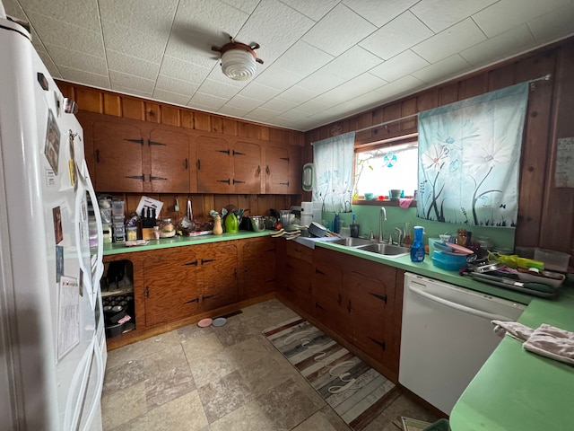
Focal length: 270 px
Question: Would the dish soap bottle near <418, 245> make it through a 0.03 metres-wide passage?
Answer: no

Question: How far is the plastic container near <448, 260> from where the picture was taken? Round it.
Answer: ~1.5 metres

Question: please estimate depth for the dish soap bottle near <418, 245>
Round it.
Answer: ~1.7 metres

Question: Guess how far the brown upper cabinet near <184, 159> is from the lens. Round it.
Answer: ~2.5 metres

